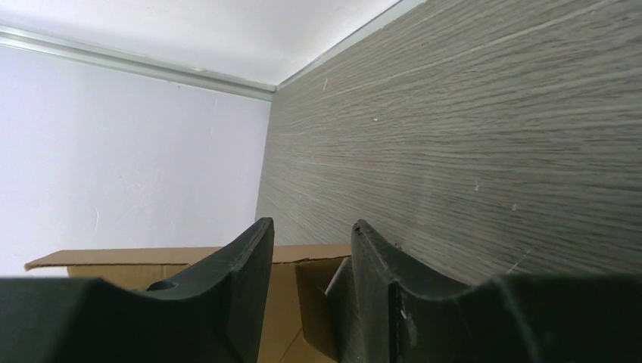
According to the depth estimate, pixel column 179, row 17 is 37.7 centimeters from the camera.
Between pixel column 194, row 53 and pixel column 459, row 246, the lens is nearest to pixel column 459, row 246.
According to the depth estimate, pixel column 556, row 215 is 11.3 centimeters from the camera.
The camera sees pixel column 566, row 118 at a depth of 11.4 centimeters.
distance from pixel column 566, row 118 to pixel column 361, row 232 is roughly 8.2 centimeters
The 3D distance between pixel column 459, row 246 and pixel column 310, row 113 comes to 27.5 centimeters.
